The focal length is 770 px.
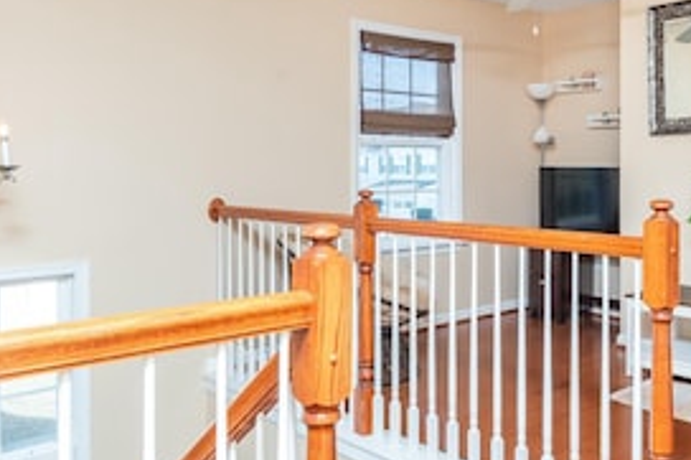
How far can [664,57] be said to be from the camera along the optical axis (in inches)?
173

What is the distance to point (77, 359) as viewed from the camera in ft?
3.75

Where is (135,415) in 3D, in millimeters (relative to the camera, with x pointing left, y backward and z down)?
(1010, -4124, 911)

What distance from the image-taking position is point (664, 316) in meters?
2.11

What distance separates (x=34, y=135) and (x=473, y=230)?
227 centimetres

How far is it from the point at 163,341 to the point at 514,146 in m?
4.96

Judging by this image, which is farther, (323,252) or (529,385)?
(529,385)

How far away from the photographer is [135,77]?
13.4 feet

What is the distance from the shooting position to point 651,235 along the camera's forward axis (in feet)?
6.88

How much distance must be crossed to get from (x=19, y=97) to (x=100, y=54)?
1.43 feet

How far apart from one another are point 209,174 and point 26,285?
1039 millimetres

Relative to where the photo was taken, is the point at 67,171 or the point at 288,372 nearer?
the point at 288,372

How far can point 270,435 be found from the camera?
394 centimetres

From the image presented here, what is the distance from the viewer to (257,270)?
13.9 feet

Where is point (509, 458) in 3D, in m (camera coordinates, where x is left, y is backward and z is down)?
(-0.66, -3.06, 0.90)

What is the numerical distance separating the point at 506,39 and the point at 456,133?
3.09ft

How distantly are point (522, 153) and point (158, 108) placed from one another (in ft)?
9.51

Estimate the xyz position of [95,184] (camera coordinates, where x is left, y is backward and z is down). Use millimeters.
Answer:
(1195, -4006, -236)

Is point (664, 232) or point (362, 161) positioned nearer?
point (664, 232)

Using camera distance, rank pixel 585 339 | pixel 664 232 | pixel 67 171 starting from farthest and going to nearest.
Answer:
pixel 585 339 → pixel 67 171 → pixel 664 232

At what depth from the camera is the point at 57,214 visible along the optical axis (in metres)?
3.91

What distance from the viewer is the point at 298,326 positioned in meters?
1.32

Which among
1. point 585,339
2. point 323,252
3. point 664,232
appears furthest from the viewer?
point 585,339
